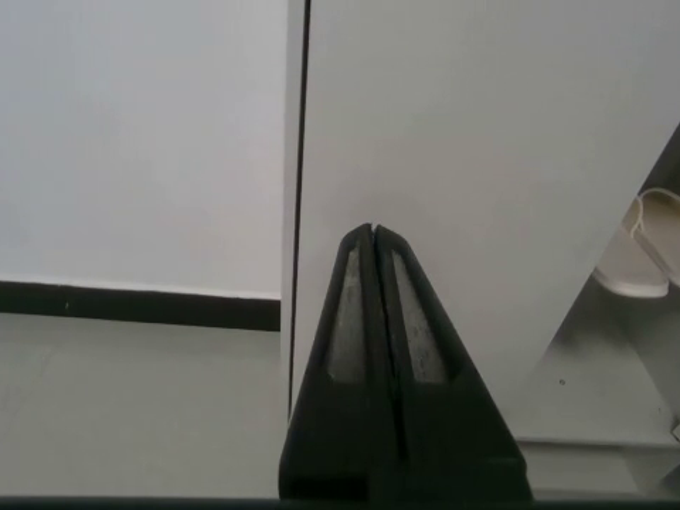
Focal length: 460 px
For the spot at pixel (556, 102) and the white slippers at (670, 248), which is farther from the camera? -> white slippers at (670, 248)
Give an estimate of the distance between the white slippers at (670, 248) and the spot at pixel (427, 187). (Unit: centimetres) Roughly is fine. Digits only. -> 29
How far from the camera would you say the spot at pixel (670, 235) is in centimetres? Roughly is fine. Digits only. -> 45
